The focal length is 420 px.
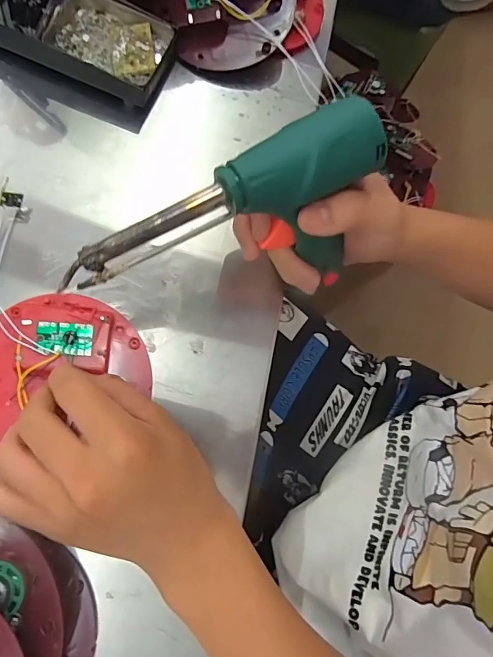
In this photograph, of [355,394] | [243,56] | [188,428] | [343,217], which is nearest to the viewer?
[343,217]

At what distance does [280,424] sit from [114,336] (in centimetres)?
22.9

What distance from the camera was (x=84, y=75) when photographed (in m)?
0.321

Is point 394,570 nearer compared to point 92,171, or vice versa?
point 394,570

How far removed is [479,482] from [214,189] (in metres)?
0.264

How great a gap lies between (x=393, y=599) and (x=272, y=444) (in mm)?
176

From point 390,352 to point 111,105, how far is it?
404 mm

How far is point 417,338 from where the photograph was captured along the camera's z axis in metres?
0.524

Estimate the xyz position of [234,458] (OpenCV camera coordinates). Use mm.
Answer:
(-24, 187, 610)

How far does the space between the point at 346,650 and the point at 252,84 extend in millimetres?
477

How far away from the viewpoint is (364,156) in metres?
0.236

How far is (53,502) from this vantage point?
0.636ft

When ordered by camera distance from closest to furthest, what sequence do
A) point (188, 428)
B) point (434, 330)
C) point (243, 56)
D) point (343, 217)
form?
point (343, 217) < point (243, 56) < point (434, 330) < point (188, 428)

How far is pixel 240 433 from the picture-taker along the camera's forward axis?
2.005ft

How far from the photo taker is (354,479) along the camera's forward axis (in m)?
0.390

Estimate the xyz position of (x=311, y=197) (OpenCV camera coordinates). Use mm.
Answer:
(33, -73, 242)

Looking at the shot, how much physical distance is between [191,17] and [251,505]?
19.02 inches

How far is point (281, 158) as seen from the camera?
22.4cm

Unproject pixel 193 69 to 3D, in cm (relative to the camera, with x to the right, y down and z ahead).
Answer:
(-5.0, -22.9, 36.8)

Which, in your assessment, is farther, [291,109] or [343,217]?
[291,109]

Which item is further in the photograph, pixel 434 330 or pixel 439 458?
pixel 434 330

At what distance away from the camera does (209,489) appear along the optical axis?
0.783 feet

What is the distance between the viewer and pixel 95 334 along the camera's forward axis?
263 mm
